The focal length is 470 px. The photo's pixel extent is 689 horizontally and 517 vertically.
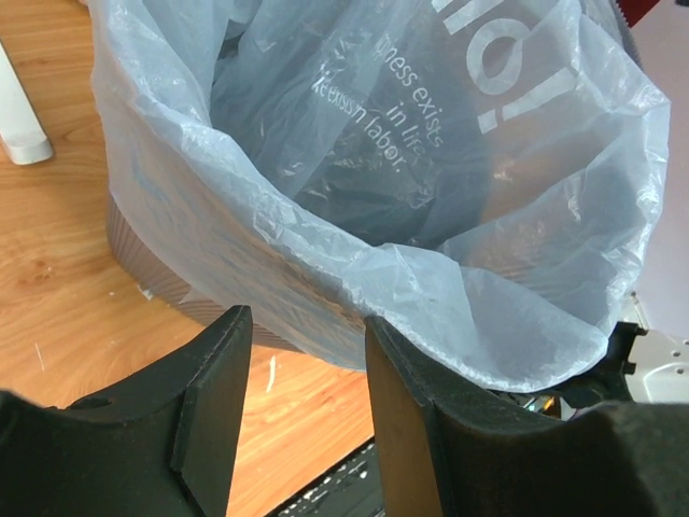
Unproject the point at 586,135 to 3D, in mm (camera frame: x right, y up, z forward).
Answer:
(127, 65, 255)

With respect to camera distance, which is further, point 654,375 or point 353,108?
point 654,375

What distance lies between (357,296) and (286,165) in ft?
0.46

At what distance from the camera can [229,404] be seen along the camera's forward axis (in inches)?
4.29

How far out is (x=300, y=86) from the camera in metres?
0.25

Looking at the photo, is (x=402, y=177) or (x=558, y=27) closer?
(x=558, y=27)

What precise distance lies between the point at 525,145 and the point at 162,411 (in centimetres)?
25.3

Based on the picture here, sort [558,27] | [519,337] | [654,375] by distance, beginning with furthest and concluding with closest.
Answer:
[654,375]
[558,27]
[519,337]

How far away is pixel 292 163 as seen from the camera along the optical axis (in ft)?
0.86

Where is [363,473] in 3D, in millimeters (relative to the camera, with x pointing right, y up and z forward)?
(18, -219, 472)

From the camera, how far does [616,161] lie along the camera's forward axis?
9.75 inches

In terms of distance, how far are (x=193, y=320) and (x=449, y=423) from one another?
1.231 feet

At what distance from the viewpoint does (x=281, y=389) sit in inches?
17.34

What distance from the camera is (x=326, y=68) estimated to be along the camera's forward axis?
0.25 metres

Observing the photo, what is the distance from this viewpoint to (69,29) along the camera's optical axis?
15.43 inches

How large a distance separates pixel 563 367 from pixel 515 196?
0.368 feet

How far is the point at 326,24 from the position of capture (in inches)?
9.65

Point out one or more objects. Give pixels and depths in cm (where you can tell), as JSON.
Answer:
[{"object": "bag", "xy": [363, 162], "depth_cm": 28.2}, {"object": "bin", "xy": [158, 270]}]
